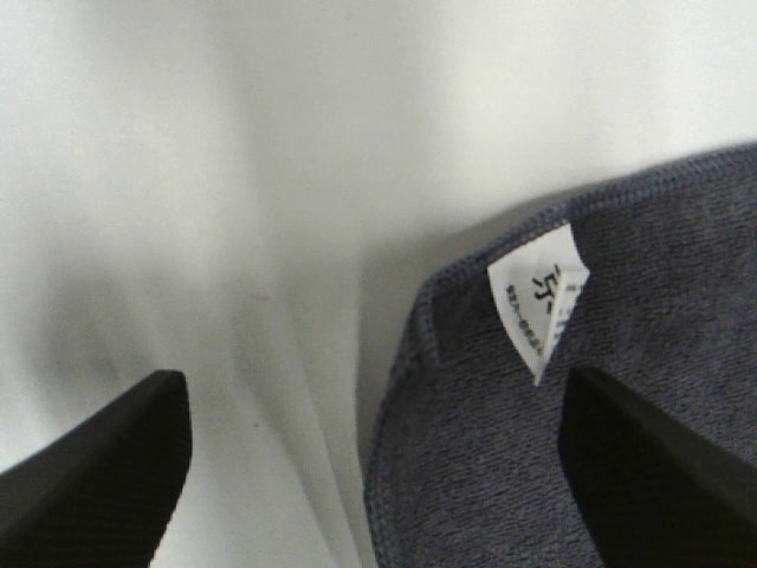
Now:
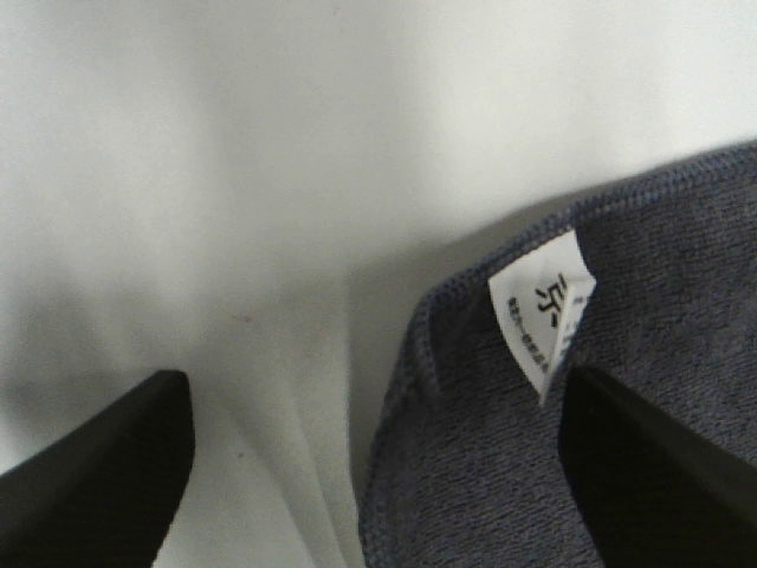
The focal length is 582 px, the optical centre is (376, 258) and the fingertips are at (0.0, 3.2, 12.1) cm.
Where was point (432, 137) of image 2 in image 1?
[439, 134]
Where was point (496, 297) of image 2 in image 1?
[495, 284]
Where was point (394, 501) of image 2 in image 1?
[397, 472]
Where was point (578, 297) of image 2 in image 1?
[571, 285]
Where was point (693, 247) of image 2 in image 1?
[682, 243]
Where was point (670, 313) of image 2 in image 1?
[660, 305]
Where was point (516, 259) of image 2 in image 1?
[514, 249]
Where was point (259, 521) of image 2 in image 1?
[272, 488]
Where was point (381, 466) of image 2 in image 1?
[385, 436]
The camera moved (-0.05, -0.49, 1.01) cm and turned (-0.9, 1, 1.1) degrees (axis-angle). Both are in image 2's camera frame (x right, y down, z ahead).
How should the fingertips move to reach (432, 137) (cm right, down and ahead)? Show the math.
In image 1: (439, 134)
Lens distortion: small
With the camera's turn undone = (439, 134) rotated by (0.9, -1, -1.1) degrees = (426, 124)
Shift in y = 124 - 137 = -13 px
Pixels from centre = 124 - 258 = -134 px
Depth = (focal length × move down - pixels from centre × move ahead) / shift = (582 × (-0.49) - (-134) × 1.01) / (-13) = (-285.18 - (-135.34)) / (-13) = -149.84 / (-13) = 11.5 cm
Right of the camera = (x - centre x) × depth / focal length = (432 - 376) × 11.5 / 582 = 1.1 cm
Down from the camera = (y - centre y) × depth / focal length = (137 - 258) × 11.5 / 582 = -2.4 cm
From the fingertips = (right, down, depth) - fingertips = (1.1, -2.4, 11.5) - (0.0, 3.2, 12.1) = (1.1, -5.6, -0.6) cm
If I closed now, would that point be between the fingertips? no
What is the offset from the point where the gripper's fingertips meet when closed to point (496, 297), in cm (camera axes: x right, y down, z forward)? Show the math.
In image 1: (495, 284)
Lens distortion: small
With the camera's turn undone = (495, 284) rotated by (0.9, -1, -1.1) degrees = (485, 273)
Shift in y = 273 - 297 = -24 px
Pixels from centre = 273 - 258 = 15 px
Depth = (focal length × move down - pixels from centre × move ahead) / shift = (582 × (-0.49) - 15 × 1.01) / (-24) = (-285.18 - 15.15) / (-24) = -300.33 / (-24) = 12.5 cm
Right of the camera = (x - centre x) × depth / focal length = (496 - 376) × 12.5 / 582 = 2.6 cm
Down from the camera = (y - centre y) × depth / focal length = (297 - 258) × 12.5 / 582 = 0.8 cm
From the fingertips = (right, down, depth) - fingertips = (2.6, 0.8, 12.5) - (0.0, 3.2, 12.1) = (2.6, -2.4, 0.4) cm
If I closed now, would that point be between the fingertips? no
